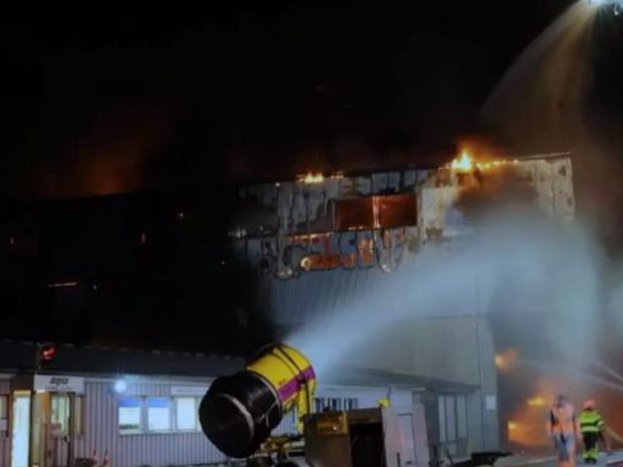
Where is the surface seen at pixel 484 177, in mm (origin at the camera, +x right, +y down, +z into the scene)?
(6790, -2205, 33171)

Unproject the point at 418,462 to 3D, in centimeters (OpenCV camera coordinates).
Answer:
(160, 340, 1241)

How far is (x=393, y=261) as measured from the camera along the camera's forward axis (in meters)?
33.6

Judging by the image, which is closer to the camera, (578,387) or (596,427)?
(596,427)

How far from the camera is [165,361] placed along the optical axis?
22850 millimetres

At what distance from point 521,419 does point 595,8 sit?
68.5 feet

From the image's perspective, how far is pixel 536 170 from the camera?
106ft

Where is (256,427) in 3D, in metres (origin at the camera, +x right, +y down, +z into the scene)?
(-0.82, 2.92, 12.68)

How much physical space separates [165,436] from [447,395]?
11524mm

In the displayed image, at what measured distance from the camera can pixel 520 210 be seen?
107ft

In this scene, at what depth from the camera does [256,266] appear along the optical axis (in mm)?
35047

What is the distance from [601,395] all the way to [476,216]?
8.39 metres

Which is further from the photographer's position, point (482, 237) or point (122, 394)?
point (482, 237)

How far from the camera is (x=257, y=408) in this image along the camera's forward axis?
12.6 meters

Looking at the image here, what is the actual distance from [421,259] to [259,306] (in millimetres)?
6904

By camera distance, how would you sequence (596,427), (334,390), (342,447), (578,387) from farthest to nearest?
(578,387) > (334,390) > (596,427) > (342,447)

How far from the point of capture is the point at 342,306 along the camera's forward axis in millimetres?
33851

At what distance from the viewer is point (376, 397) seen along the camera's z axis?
27086mm

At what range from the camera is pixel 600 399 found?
3188 cm

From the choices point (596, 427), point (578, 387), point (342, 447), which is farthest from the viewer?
point (578, 387)

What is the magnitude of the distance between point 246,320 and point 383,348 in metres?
5.78

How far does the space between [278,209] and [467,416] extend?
11.4 m
